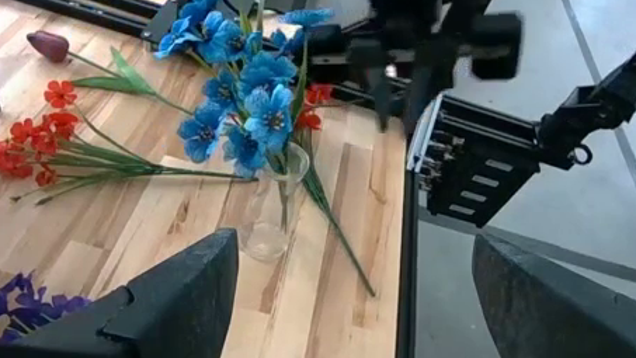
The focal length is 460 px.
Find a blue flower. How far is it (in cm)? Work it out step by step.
Position in the image: (198, 129)
Edge pixels: (185, 149), (224, 110)
Size in the image = √((224 - 185)² + (149 - 110)²) = 55 px
True size ≈ 3.2 cm
Depth = focal length · true size / size in the image = 460 · 3.2 / 55 = 26.8 cm
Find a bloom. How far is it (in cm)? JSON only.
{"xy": [61, 94], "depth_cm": 56.0}
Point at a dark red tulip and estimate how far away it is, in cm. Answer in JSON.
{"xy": [52, 45], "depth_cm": 60.4}
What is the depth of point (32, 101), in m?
0.57
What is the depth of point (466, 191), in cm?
81.2
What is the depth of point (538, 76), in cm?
262.5
